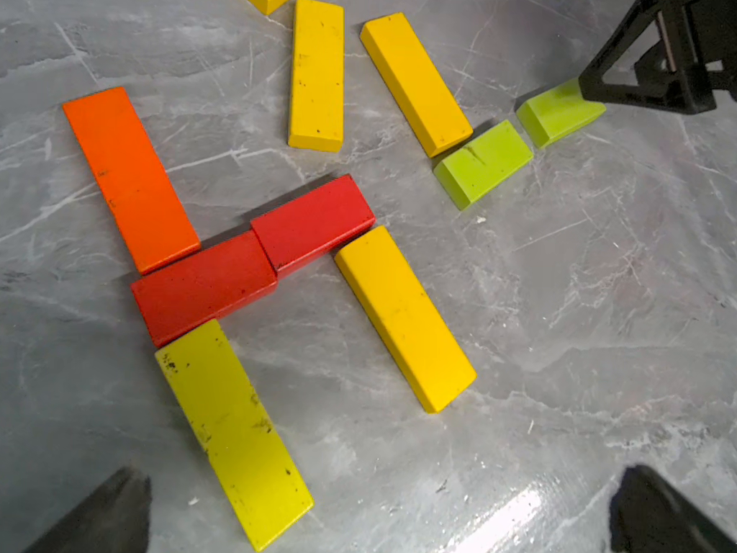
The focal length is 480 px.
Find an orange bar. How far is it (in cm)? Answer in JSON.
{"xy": [130, 178], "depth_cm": 23.2}
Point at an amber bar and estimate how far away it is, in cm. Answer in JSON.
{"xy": [402, 317], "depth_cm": 24.9}
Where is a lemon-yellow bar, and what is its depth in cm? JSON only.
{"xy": [234, 433], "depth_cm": 21.0}
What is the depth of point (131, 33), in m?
0.272
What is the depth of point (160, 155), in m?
0.254
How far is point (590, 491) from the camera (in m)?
0.263
